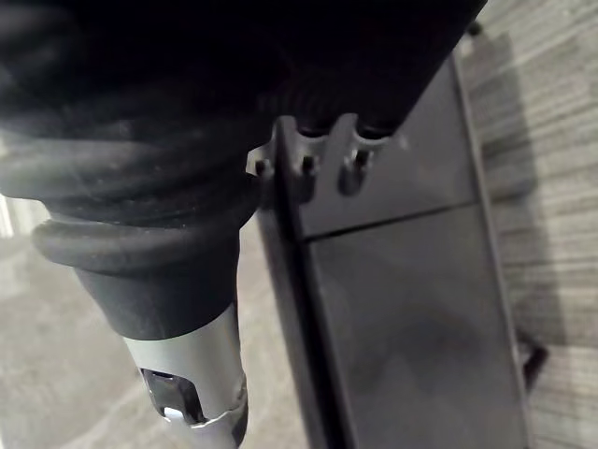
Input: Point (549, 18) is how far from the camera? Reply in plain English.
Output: Along the camera's viewing axis, point (549, 18) is 0.413 meters out.
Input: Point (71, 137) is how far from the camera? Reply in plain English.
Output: Along the camera's viewing axis, point (71, 137) is 0.039 meters out.
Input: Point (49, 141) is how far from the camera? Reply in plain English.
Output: Along the camera's viewing axis, point (49, 141) is 0.039 meters out.
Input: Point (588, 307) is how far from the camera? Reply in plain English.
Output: Along the camera's viewing axis, point (588, 307) is 0.455 meters out.
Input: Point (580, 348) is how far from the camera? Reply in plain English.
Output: Along the camera's viewing axis, point (580, 348) is 0.473 meters out.
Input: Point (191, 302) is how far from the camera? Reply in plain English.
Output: Along the camera's viewing axis, point (191, 302) is 0.060 meters out.
